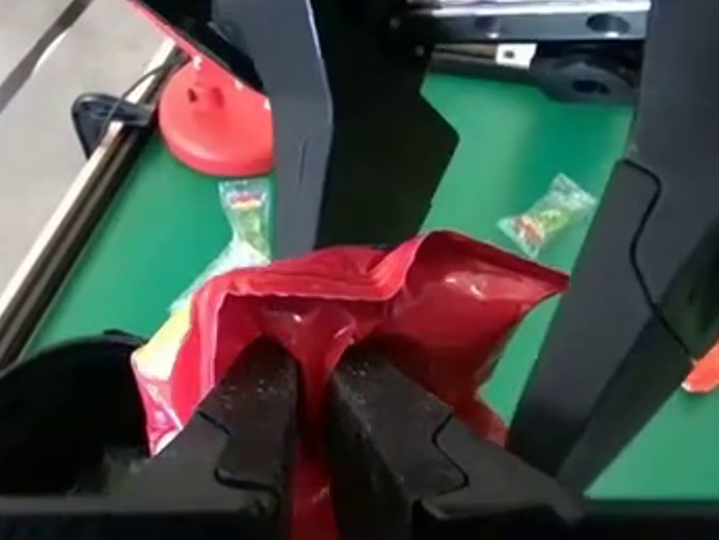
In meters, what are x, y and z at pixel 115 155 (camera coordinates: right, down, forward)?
(-0.209, -0.098, 0.551)

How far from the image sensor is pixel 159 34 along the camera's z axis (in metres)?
1.98

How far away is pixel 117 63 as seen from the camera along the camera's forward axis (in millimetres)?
1892

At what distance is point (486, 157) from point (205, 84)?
0.777 feet

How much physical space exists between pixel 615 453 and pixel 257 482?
59 millimetres

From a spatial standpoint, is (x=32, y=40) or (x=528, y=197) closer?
(x=528, y=197)

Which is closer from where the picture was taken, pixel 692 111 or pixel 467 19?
pixel 692 111

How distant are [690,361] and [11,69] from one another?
2.20m

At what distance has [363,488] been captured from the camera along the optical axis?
76 mm

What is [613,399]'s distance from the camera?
3.65 inches

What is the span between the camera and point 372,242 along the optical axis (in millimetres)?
134

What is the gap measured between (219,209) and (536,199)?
0.801 feet

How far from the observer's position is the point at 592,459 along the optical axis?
0.10 metres

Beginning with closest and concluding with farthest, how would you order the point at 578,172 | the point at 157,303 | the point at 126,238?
1. the point at 157,303
2. the point at 126,238
3. the point at 578,172

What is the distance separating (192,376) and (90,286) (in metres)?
0.43

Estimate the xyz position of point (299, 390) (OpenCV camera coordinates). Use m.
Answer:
(-0.008, 0.015, 0.084)

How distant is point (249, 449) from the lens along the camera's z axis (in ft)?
0.22

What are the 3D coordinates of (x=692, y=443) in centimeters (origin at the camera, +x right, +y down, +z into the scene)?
(19.2, 10.1, 43.7)

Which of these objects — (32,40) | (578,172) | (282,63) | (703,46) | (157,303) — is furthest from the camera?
(32,40)

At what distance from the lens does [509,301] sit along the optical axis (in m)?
0.11

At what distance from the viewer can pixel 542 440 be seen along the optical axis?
9.3 centimetres

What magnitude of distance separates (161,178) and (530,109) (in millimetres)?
318

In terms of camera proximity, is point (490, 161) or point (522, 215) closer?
point (522, 215)
